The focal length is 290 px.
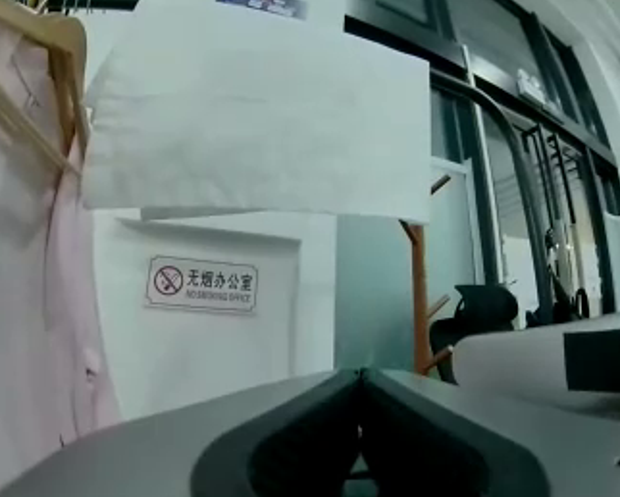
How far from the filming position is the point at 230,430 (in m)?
0.072

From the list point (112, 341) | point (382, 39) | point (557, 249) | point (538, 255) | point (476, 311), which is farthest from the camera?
point (557, 249)

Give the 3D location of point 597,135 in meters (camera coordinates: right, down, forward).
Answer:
(2.907, -1.134, 1.977)

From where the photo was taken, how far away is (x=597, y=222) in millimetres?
1671

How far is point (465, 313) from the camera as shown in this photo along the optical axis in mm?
973

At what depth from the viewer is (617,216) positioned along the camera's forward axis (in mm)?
1767

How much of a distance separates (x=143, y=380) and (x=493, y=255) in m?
1.475

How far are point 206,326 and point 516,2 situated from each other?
4026 millimetres

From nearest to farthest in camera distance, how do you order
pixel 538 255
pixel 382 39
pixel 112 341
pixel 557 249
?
1. pixel 538 255
2. pixel 112 341
3. pixel 382 39
4. pixel 557 249

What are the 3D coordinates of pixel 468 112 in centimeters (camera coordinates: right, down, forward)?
(97.4, -85.0, 152.7)

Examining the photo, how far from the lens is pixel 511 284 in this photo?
126.1cm

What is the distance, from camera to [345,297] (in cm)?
109.7

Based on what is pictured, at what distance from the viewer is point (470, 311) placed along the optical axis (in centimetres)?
96.2

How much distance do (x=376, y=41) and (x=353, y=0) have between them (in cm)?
25.0

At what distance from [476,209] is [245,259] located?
4.053 feet

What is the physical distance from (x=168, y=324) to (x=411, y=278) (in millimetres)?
908

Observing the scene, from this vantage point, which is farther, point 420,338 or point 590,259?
point 590,259

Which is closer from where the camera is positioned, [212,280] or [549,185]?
[212,280]

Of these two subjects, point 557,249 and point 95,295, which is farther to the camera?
point 557,249

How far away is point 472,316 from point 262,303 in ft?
2.510

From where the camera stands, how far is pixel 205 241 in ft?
2.172

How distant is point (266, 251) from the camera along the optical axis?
69.3cm

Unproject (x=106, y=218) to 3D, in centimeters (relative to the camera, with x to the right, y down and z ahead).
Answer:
(-46.5, -6.1, 61.3)
